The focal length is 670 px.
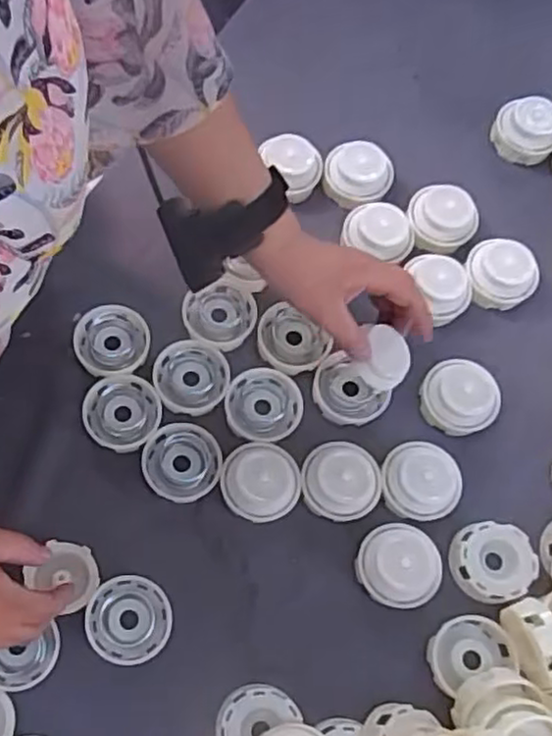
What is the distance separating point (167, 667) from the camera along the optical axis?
1.473ft

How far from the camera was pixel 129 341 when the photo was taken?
0.55 meters

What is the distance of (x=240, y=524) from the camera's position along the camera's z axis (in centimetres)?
50.9

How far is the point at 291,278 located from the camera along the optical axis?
0.48 metres

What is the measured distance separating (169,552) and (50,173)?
0.30 meters

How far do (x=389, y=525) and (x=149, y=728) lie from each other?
22.6cm

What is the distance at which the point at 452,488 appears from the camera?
517 mm

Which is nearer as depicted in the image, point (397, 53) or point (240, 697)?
point (240, 697)

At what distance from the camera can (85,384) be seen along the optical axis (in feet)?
1.72

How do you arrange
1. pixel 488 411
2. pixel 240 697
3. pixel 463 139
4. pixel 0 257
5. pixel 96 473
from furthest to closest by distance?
pixel 463 139 → pixel 488 411 → pixel 96 473 → pixel 240 697 → pixel 0 257

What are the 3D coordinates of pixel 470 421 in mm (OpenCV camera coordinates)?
(148, 46, 550)

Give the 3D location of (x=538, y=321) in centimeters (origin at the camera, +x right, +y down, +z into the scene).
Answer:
(21.7, -3.4, 61.4)

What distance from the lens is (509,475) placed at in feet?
1.80

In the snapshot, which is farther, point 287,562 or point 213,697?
point 287,562

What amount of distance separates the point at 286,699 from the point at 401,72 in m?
0.60

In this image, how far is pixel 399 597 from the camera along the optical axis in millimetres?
479

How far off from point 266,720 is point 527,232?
18.64 inches

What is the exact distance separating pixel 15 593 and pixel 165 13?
0.34m

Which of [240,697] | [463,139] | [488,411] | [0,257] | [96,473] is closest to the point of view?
[0,257]

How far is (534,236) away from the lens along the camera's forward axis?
2.136ft

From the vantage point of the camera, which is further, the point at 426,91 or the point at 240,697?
the point at 426,91

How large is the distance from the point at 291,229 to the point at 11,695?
37.4cm

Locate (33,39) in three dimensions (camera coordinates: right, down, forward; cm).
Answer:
(-9.4, -12.3, 25.9)
